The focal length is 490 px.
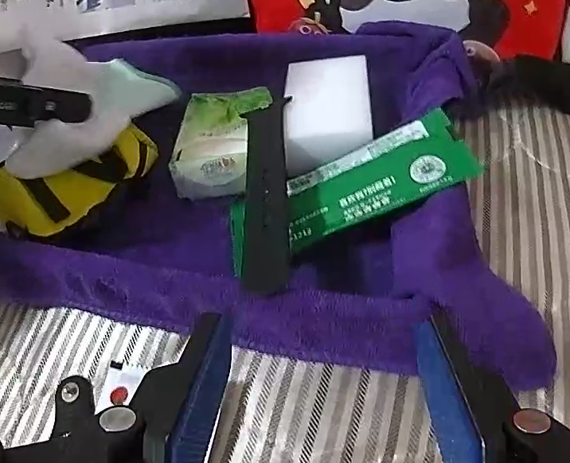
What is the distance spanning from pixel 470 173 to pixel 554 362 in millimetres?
91

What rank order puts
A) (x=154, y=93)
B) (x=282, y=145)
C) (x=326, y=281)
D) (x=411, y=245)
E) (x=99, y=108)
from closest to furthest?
(x=411, y=245)
(x=326, y=281)
(x=282, y=145)
(x=99, y=108)
(x=154, y=93)

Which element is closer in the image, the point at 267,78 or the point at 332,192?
the point at 332,192

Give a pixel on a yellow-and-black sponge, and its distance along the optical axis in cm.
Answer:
(75,178), 27.3 cm

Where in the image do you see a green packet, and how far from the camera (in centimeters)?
(379, 178), 23.1 centimeters

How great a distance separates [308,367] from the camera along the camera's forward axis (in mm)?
206

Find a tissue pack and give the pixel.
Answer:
[215,145]

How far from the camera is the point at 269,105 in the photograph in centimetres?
27.8

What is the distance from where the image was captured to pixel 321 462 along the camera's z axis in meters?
0.178

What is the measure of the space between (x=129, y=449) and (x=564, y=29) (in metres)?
0.336

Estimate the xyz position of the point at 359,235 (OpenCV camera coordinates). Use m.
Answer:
(0.037, 0.002, 0.239)

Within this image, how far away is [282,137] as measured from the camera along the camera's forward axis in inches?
10.04

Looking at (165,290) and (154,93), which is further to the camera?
(154,93)

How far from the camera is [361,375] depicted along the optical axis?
199mm

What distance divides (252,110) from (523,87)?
0.595 feet

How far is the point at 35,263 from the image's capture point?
0.231m

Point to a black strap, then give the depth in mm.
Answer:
(264, 202), 225 mm

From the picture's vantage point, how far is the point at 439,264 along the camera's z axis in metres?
0.184

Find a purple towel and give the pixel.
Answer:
(172, 264)

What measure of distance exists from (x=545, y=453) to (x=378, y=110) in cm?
25.4

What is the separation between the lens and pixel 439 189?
0.211m

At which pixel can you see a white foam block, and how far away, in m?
(327, 109), 0.263 m

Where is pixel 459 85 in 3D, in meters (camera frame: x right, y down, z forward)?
(0.099, -0.083, 0.258)
